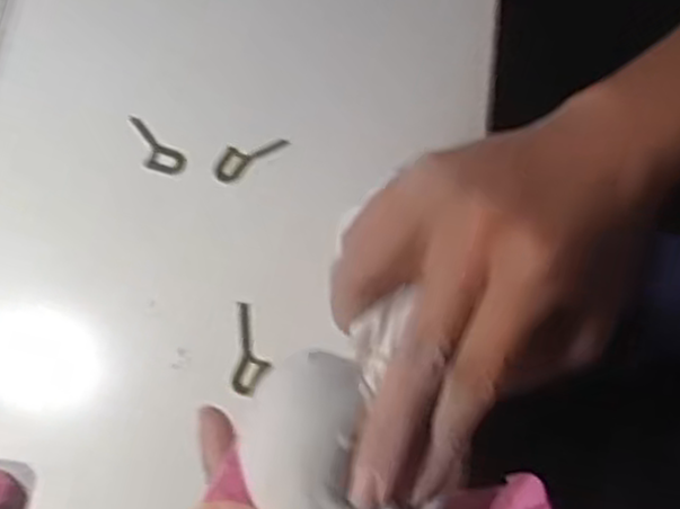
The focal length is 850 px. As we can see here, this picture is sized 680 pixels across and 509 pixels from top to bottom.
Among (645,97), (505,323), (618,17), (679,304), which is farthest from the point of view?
(618,17)

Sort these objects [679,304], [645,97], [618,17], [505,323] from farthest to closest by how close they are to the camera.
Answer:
[618,17], [679,304], [645,97], [505,323]

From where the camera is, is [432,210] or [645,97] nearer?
[432,210]

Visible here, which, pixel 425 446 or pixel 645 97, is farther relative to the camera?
pixel 645 97

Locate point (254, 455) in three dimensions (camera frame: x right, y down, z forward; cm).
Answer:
(-2.7, 6.3, 26.6)

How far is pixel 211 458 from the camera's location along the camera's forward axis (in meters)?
0.30

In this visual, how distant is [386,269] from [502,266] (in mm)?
37

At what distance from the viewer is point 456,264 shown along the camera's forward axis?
264 millimetres

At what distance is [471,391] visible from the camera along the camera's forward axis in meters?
0.27

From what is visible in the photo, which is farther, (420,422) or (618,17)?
(618,17)

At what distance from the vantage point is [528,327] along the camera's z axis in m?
0.27

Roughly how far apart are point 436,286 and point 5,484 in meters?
0.21

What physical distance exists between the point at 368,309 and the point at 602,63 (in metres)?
0.95

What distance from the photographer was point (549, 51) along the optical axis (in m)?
1.14

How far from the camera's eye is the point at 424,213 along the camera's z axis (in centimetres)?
27.5

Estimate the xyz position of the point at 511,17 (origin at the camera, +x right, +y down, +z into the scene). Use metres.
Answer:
(0.235, -0.325, 1.155)

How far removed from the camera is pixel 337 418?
0.875 ft

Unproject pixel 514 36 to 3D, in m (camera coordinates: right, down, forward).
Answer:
(0.240, -0.299, 1.155)

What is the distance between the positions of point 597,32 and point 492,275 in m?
0.98

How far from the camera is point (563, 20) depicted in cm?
114.7

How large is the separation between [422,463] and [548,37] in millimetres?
980

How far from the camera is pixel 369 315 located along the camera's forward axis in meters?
0.29
